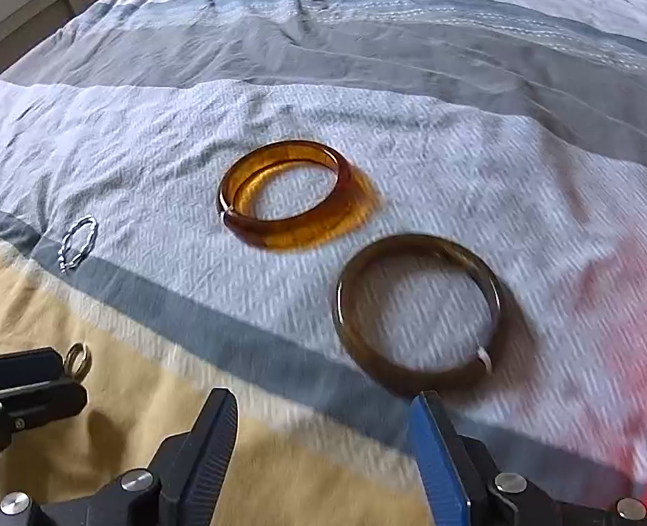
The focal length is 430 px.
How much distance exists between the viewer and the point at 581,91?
25.7 cm

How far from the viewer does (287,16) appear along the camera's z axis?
0.416 m

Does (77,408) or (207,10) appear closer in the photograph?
(77,408)

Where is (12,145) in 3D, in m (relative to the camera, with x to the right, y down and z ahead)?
(-0.352, -0.140, 0.378)

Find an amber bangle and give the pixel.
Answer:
[301, 236]

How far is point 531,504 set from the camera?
64mm

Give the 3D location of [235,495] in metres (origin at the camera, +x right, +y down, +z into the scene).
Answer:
(-0.033, 0.087, 0.140)

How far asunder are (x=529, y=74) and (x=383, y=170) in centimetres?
16.2

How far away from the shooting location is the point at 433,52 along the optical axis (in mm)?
307

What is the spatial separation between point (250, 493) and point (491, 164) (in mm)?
197

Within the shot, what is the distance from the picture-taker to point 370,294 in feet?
0.603

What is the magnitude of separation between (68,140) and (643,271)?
454 mm

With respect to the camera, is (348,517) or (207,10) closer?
(348,517)

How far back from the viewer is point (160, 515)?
0.065 m

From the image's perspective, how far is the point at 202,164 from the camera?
0.858 ft

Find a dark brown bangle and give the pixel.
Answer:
[349,332]

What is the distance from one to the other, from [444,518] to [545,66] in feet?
1.088

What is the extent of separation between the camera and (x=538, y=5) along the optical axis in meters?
0.371
